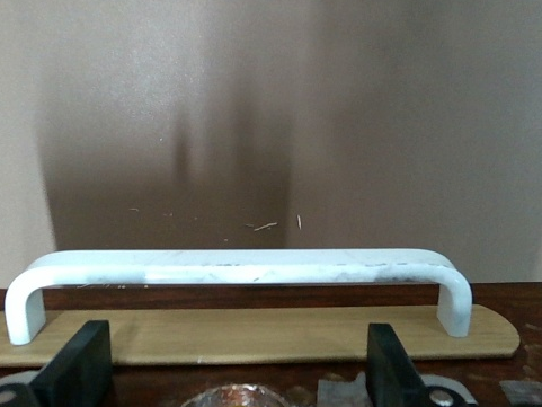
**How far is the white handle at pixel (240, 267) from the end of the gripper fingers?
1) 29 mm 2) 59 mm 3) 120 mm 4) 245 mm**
1

